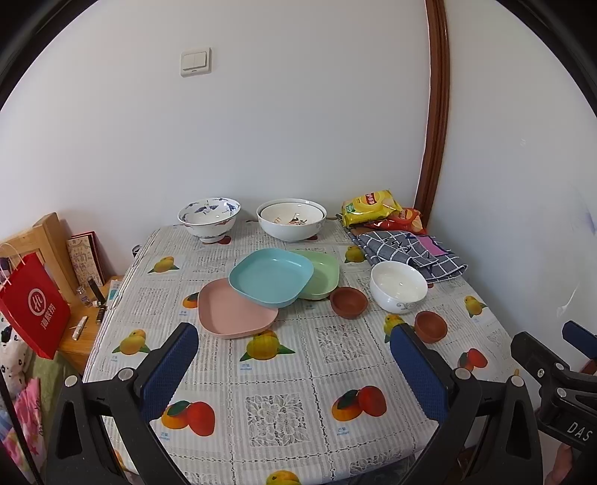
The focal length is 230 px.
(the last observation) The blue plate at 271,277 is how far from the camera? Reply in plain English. The distance from the camera to the blue plate at 271,277 is 447 mm.
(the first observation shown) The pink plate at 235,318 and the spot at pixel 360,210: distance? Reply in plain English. Measured in 3D, the distance from the pink plate at 235,318 to the spot at pixel 360,210 is 478 mm.
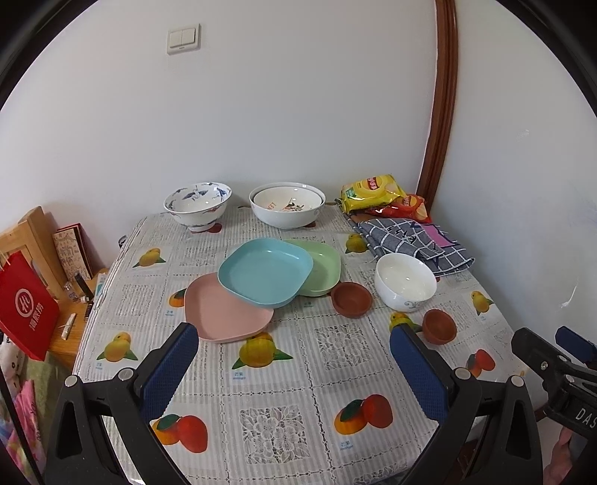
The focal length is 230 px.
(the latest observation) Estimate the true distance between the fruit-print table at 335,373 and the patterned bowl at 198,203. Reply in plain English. The fruit-print table at 335,373 and the patterned bowl at 198,203 are 553 mm apart.
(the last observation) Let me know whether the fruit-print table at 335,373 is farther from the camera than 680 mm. no
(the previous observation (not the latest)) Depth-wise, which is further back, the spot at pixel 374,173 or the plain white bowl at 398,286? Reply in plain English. Given the spot at pixel 374,173 and the plain white bowl at 398,286, the farther one from the lens is the spot at pixel 374,173.
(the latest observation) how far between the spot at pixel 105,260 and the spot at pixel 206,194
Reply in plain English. A straight line from the spot at pixel 105,260 to the spot at pixel 206,194 would be 523 mm long.
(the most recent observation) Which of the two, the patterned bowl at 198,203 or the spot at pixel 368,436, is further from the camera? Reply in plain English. Measured from the camera, the farther of the patterned bowl at 198,203 and the spot at pixel 368,436 is the patterned bowl at 198,203.
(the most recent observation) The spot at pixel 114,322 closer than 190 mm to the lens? no
